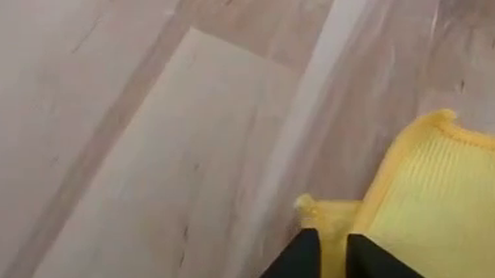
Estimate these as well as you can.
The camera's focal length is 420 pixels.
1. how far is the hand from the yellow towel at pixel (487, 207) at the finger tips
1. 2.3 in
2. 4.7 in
1.
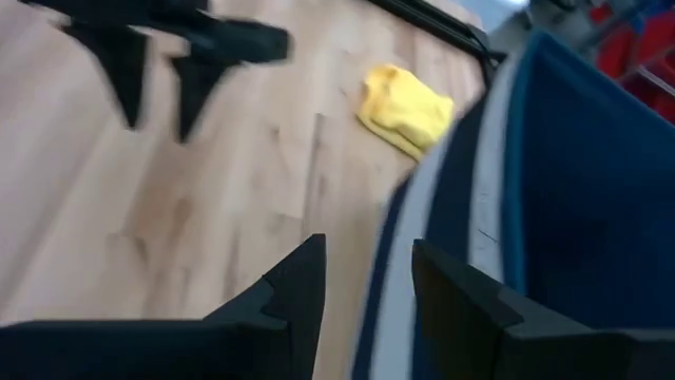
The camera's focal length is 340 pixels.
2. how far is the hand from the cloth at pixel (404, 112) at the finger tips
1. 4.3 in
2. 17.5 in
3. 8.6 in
2.
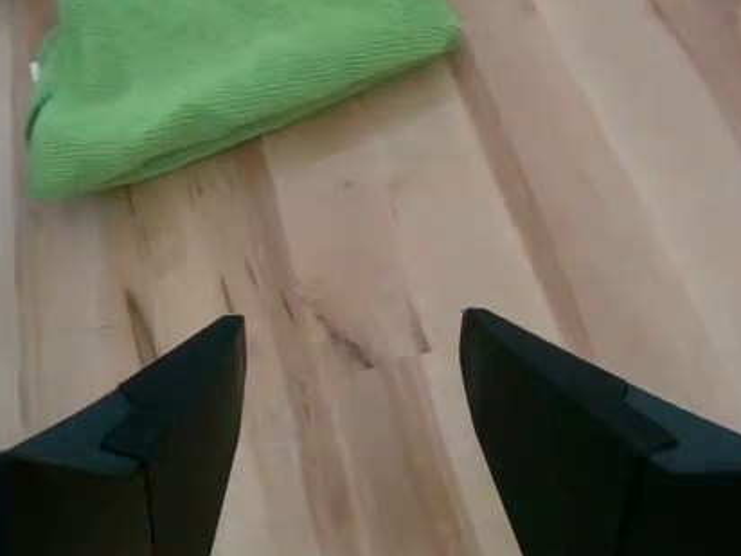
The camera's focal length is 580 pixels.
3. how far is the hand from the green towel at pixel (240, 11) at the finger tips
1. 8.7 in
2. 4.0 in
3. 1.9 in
1.
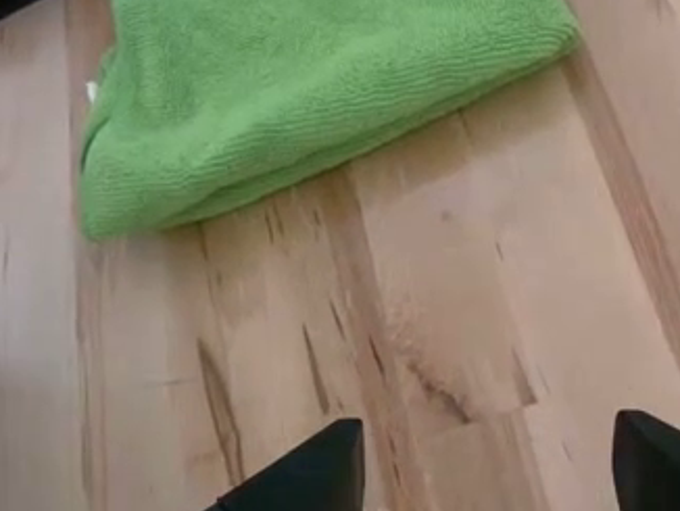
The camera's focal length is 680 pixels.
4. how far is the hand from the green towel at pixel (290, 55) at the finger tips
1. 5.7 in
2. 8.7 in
2.
